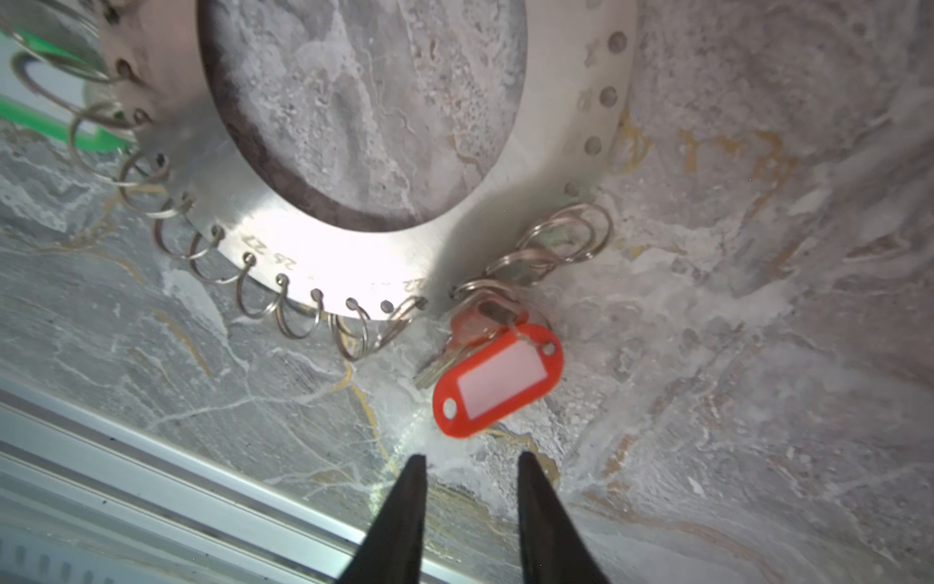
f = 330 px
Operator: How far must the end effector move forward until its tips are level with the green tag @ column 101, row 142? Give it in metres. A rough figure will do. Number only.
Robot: 0.05
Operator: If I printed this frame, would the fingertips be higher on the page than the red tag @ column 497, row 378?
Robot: no
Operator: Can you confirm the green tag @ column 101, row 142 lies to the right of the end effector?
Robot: no
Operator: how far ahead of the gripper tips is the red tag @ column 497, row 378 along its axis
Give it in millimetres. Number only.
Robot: 17
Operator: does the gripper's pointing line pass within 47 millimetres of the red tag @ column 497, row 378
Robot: yes
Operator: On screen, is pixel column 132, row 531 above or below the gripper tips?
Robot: below
